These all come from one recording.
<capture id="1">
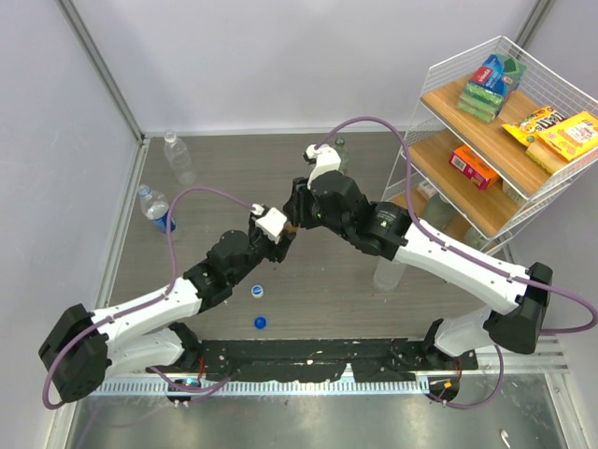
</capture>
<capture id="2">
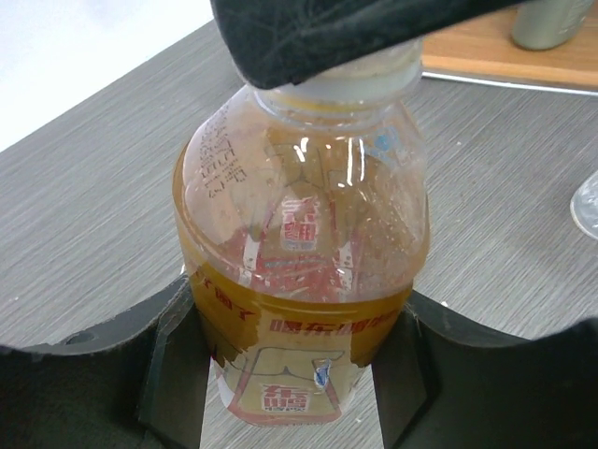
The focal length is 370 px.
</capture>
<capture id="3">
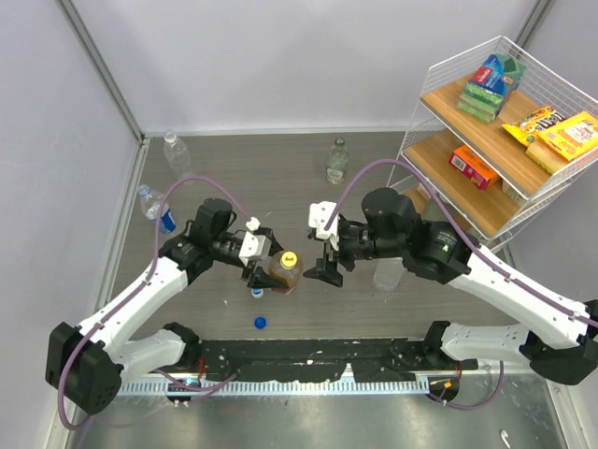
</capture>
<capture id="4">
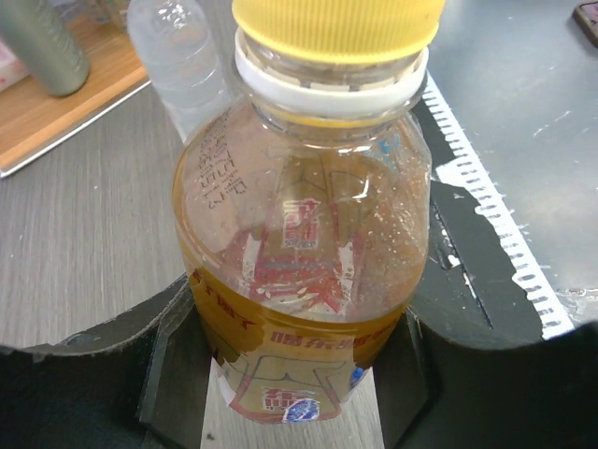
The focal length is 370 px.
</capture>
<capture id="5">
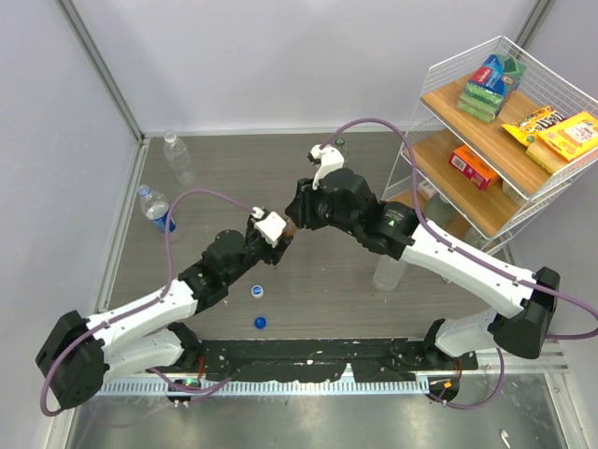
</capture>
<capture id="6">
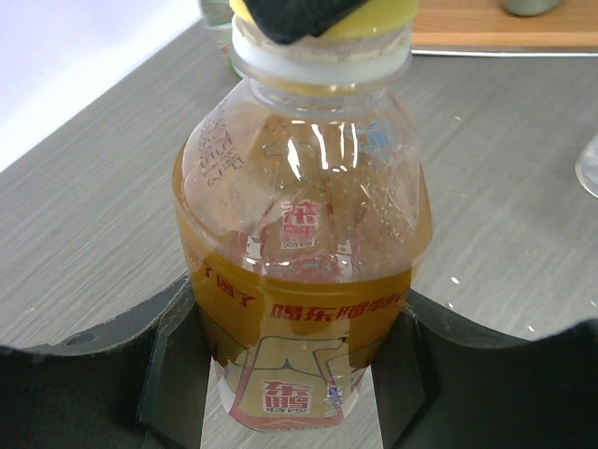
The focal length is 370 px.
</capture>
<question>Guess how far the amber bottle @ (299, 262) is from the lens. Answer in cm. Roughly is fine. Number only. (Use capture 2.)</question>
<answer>7</answer>
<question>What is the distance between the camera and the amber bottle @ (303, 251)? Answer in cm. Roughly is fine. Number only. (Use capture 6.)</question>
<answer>8</answer>
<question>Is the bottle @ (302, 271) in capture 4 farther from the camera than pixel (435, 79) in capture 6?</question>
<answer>No.</answer>
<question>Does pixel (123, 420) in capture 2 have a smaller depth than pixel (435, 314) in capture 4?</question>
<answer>Yes.</answer>
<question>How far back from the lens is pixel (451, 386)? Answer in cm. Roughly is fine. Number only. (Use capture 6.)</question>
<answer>7</answer>
